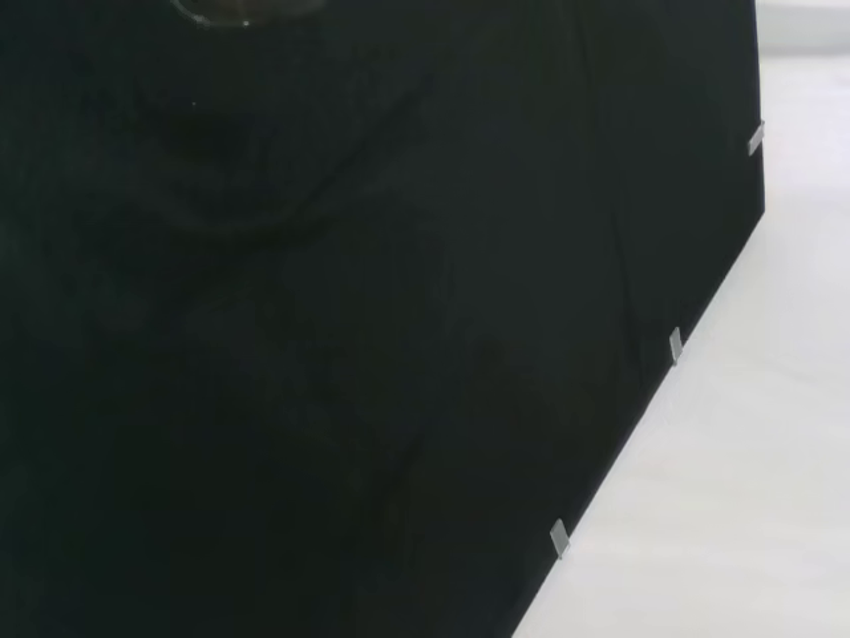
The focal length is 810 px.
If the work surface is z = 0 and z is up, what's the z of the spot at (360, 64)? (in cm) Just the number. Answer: 0.0
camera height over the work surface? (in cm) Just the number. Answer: 32.4
